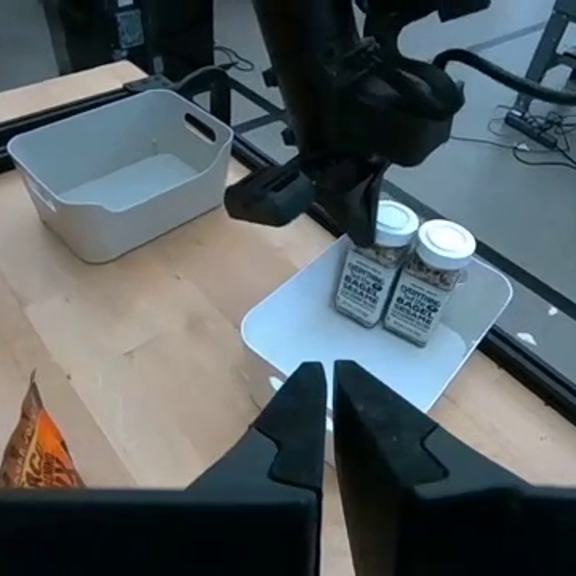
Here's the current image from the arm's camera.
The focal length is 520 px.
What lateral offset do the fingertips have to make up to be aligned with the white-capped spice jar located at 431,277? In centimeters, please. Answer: 11.0 cm right, approximately.
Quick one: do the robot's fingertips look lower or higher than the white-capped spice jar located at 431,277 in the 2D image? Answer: In the 2D image, the robot's fingertips appear lower than the white-capped spice jar located at 431,277.
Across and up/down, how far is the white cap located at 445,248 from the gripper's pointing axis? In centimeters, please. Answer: It's 11.6 cm right and 5.1 cm down in the gripper's frame.
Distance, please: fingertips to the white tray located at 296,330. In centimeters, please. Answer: Estimated at 35.1 cm.
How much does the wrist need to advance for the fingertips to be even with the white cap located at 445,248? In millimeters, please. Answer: 281 mm along the approach axis.
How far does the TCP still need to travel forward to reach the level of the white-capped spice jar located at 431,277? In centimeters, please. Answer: The white-capped spice jar located at 431,277: 28.9 cm.
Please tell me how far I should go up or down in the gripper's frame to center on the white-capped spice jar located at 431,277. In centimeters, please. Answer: Move the gripper 7.7 cm down.
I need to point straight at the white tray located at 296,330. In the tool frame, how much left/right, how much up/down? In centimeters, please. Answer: You'd move 0.7 cm right and 13.8 cm down.
